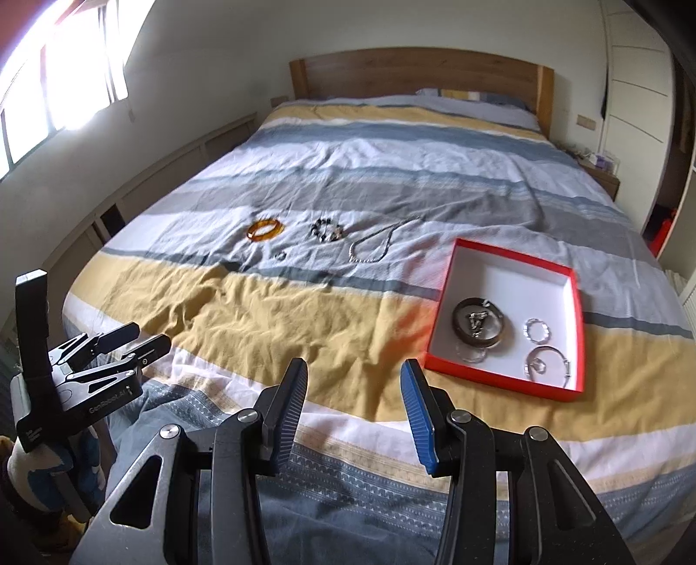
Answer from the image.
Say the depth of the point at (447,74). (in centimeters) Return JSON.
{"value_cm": 121.0}

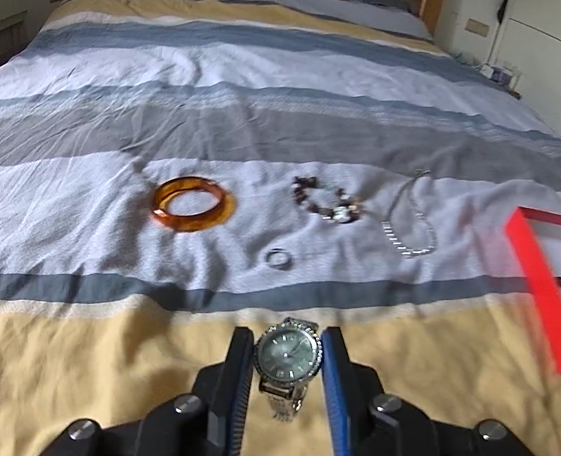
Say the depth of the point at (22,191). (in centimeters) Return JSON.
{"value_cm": 31.4}

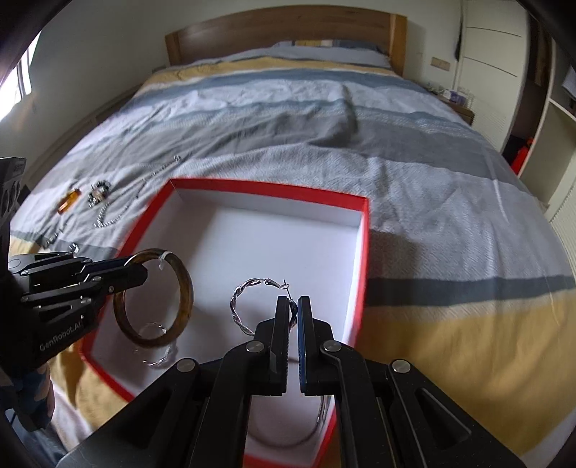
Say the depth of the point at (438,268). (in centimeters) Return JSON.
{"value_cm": 16.6}

